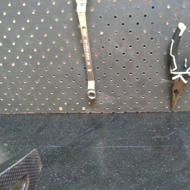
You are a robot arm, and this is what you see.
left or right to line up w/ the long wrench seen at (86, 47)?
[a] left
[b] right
a
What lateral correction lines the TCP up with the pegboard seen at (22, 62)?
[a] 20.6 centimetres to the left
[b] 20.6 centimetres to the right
a
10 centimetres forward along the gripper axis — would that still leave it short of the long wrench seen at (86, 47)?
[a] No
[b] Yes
b
